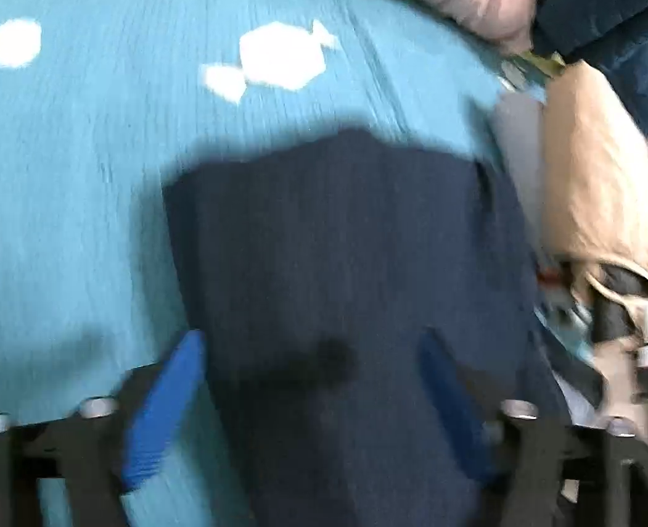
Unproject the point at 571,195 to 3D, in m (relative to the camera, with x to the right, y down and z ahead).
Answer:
(0.247, -0.062, 0.314)

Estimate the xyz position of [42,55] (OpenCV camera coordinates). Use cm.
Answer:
(-21.9, -15.8, 20.0)

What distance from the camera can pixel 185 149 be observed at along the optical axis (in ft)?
0.79

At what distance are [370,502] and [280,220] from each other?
135 millimetres

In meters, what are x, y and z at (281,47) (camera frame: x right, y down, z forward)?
(-0.040, -0.208, 0.322)

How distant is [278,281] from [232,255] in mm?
23

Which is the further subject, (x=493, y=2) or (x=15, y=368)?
(x=493, y=2)

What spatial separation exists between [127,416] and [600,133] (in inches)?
17.97

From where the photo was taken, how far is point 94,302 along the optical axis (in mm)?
182

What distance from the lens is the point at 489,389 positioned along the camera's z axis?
81 millimetres

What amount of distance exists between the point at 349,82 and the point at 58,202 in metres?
0.29

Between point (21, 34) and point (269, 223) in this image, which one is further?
point (21, 34)

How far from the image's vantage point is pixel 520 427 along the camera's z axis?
0.220 ft

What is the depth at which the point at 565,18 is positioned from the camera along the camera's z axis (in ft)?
1.29

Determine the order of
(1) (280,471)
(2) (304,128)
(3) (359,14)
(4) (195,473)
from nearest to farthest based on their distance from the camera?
1. (1) (280,471)
2. (4) (195,473)
3. (2) (304,128)
4. (3) (359,14)

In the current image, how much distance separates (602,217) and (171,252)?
38.4 centimetres

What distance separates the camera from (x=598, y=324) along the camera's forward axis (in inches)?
13.53

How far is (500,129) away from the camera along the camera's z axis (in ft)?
1.36

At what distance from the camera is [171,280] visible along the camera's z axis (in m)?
0.21

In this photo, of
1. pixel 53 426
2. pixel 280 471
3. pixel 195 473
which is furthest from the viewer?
pixel 195 473

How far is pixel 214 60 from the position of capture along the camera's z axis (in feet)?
0.92

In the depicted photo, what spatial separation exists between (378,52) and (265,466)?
1.406 ft

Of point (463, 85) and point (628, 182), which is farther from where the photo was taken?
point (463, 85)
